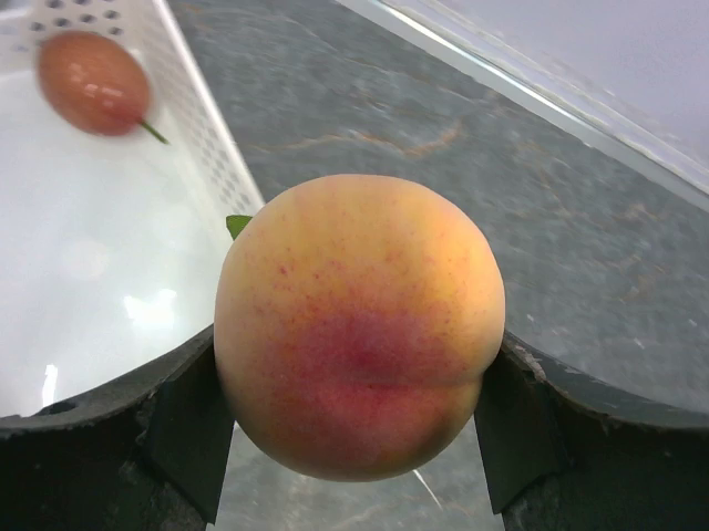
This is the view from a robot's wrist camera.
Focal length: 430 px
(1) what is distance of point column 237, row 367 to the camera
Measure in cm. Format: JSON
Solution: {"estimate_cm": 9.8}
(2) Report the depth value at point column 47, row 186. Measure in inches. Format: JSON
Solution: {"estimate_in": 11.0}
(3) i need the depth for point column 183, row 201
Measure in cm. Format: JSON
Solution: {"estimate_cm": 31.4}
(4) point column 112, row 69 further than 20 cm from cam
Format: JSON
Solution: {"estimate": true}
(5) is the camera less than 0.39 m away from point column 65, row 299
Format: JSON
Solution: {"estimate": true}
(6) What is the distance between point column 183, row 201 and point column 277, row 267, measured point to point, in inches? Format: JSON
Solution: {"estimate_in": 9.9}
